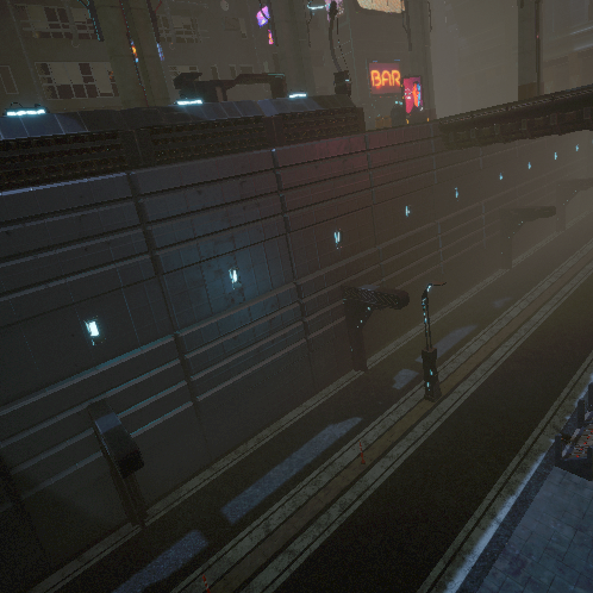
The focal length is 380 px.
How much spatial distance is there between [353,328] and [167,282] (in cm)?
1008

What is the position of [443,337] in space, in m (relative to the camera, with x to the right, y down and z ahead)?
(8.52, 2.30, 22.60)

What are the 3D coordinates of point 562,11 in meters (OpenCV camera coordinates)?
(26.54, -28.57, 36.81)

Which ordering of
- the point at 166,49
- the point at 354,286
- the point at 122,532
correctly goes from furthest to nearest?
the point at 166,49, the point at 354,286, the point at 122,532

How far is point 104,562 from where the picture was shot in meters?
12.9

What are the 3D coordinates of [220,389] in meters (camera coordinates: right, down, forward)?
(-3.12, 3.76, 15.81)

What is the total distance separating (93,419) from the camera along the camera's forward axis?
11759 mm

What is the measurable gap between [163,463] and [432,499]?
383 inches

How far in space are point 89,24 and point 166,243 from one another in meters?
16.1

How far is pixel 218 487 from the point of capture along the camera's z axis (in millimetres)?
15054

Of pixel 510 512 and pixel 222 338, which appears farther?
pixel 222 338

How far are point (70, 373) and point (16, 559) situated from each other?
5.87 m

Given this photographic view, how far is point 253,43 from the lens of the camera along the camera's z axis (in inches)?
1029

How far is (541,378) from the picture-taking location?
58.3 ft

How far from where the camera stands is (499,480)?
13.3m

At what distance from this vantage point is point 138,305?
13.3 metres

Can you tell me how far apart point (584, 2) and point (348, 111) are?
35562 mm

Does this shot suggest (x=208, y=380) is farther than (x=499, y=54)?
No

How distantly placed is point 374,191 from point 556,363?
12.0 metres

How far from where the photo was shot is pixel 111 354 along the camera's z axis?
13003 millimetres

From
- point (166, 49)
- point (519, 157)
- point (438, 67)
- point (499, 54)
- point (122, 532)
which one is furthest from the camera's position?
point (438, 67)

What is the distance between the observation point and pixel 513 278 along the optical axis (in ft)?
95.0

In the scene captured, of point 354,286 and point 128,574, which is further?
point 354,286
